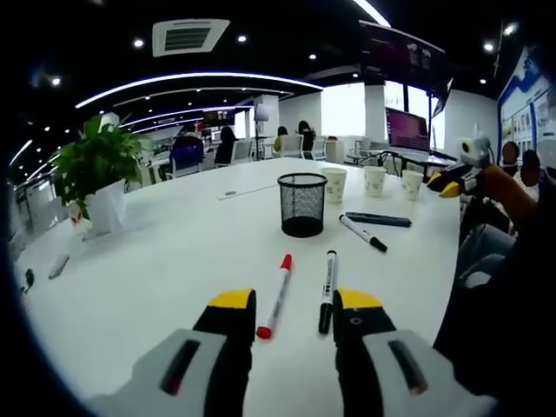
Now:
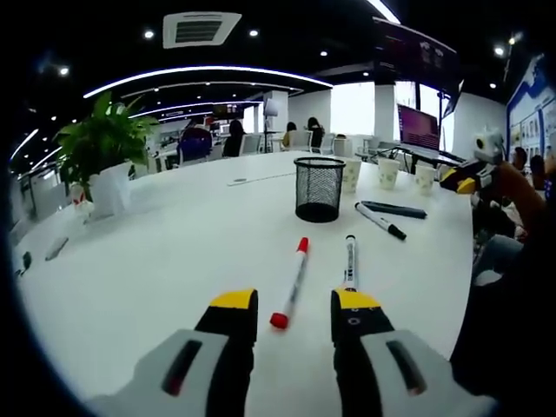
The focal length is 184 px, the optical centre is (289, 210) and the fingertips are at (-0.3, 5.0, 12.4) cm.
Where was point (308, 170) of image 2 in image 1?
[292, 187]
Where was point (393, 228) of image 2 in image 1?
[375, 241]
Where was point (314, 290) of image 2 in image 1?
[297, 305]
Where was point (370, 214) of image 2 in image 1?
[353, 226]
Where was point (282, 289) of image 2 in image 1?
[267, 304]
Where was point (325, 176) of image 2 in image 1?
[308, 193]
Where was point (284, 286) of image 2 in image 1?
[269, 300]
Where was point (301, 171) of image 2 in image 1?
[285, 188]
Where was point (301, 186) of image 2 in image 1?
[286, 202]
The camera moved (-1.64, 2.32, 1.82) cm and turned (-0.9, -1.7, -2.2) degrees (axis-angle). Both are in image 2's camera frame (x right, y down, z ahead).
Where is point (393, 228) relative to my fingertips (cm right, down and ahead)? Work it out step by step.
Match in image 1: (375, 241)
Lens distortion: noticeable, but triangulation still works here
Corrected for the turn = (375, 241) rotated by (0.9, 1.7, 2.2) degrees = (380, 242)
Parallax in y = 242 − 228 = 14 px
Pixels from centre = 242 − 210 = 32 px
Depth = (focal length × move down − pixels from centre × move ahead) / parallax = (184 × 2.32 − 32 × 1.82) / 14 = (426.88 − 58.24) / 14 = 368.64 / 14 = 26.3 cm
Right of the camera ≈ 16.9 cm
Down from the camera ≈ 2.9 cm
Offset = (right, down, depth) − fingertips = (16.9, 2.9, 26.3) − (-0.3, 5.0, 12.4) = (17.2, -2.1, 13.9) cm
Between the fingers? no
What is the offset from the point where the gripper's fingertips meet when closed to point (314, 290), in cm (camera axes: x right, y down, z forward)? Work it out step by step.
Match in image 1: (297, 305)
Lens distortion: too large to triangulate
Depth ≈ 17.5 cm
Right of the camera ≈ 2.6 cm
Down from the camera ≈ 8.2 cm
Offset = (right, down, depth) − fingertips = (2.6, 8.2, 17.5) − (-0.3, 5.0, 12.4) = (2.9, 3.2, 5.1) cm
Between the fingers? no
